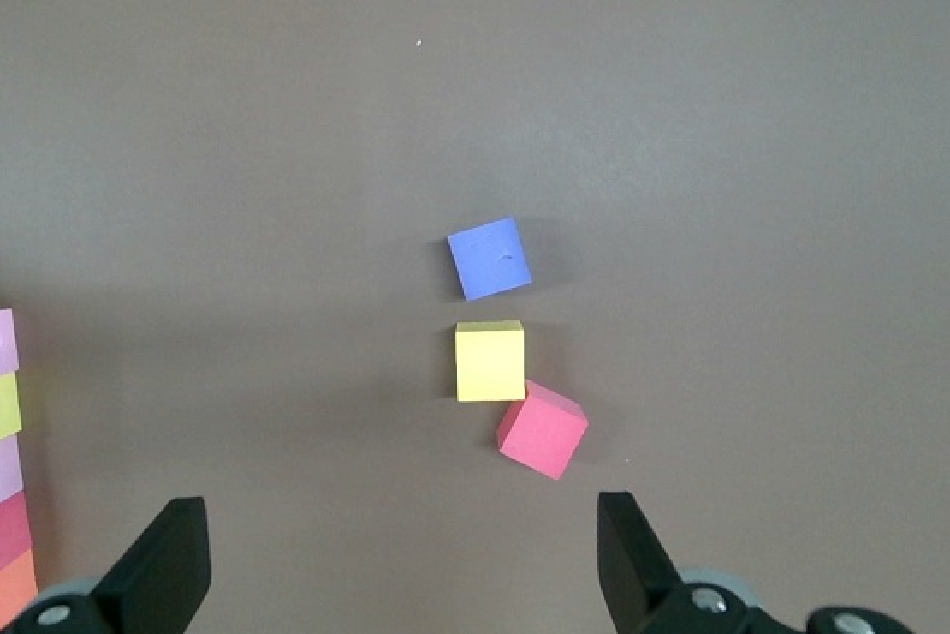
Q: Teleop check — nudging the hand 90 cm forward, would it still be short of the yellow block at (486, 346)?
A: no
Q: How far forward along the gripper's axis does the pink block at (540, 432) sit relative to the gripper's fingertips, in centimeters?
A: 41.0 cm in the pointing direction.
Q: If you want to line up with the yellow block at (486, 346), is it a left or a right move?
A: Right, as far as I can tell.
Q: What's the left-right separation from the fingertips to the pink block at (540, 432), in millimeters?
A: Close to 97 mm to the right.
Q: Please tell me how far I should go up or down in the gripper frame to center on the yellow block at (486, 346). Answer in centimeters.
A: It's 6.0 cm down.
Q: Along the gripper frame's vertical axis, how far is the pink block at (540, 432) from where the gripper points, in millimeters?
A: It's 138 mm down in the gripper's frame.
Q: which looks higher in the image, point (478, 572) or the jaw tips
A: In the image, the jaw tips appear higher than point (478, 572).
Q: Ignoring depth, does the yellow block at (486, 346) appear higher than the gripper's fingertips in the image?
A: Yes.
